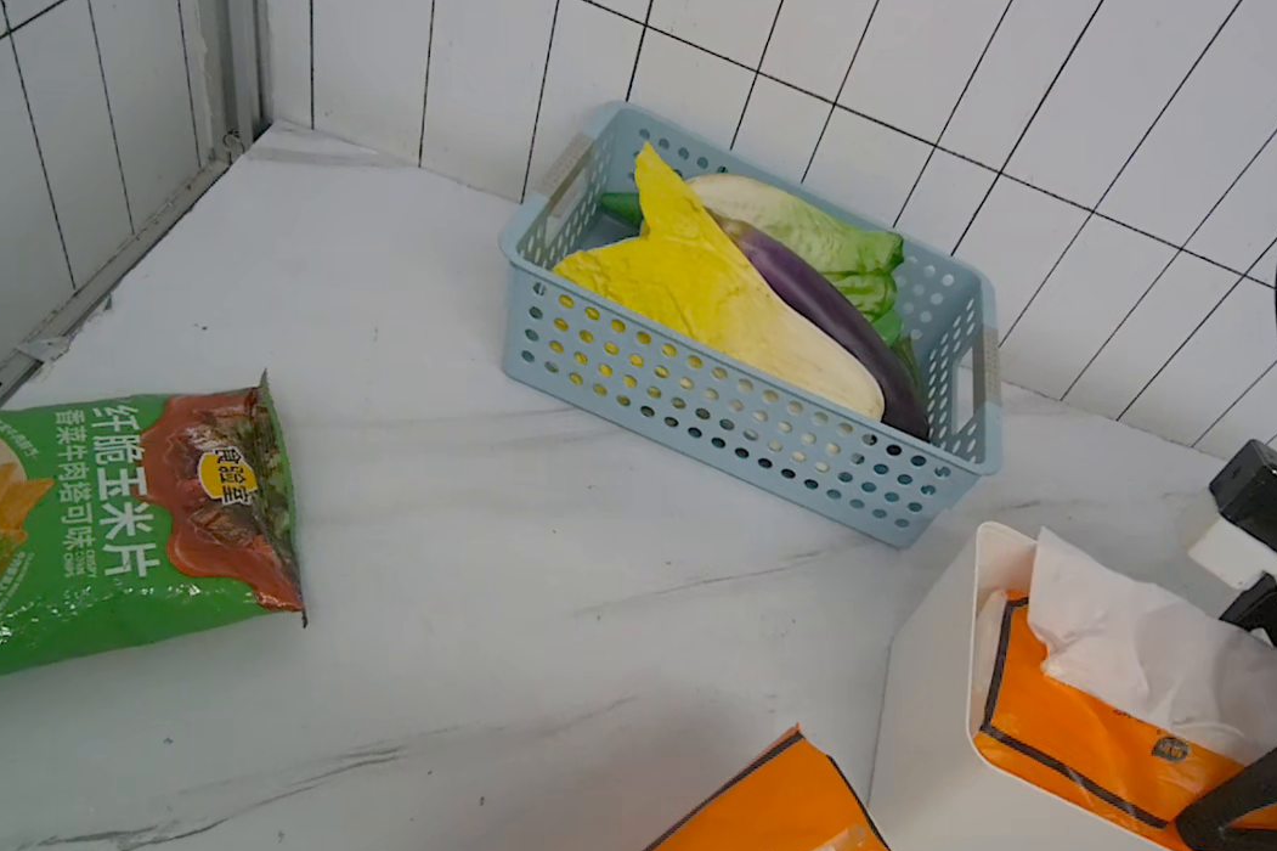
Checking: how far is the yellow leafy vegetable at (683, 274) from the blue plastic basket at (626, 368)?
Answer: 2.2in
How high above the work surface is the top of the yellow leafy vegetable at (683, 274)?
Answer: 4.1in
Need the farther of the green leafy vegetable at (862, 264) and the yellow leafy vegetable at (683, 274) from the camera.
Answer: the green leafy vegetable
